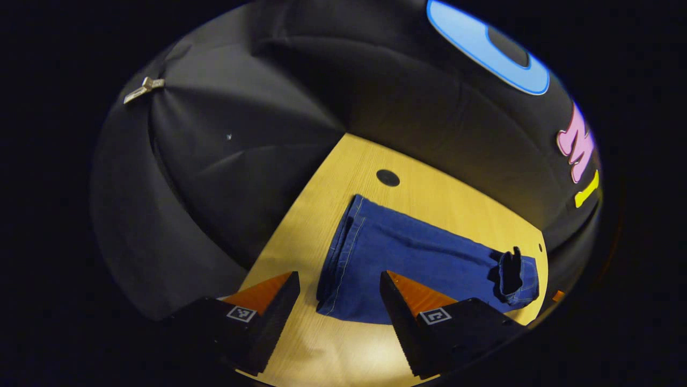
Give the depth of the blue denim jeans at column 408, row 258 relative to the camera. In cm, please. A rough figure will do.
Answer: Along the camera's viewing axis, the blue denim jeans at column 408, row 258 is 23 centimeters out.
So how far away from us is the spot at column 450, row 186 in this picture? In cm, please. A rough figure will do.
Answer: The spot at column 450, row 186 appears at a camera distance of 40 centimeters.
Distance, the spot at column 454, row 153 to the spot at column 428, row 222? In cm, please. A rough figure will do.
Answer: A string stretched from the spot at column 454, row 153 to the spot at column 428, row 222 would measure 23 centimeters.
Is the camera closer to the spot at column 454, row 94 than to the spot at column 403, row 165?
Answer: yes
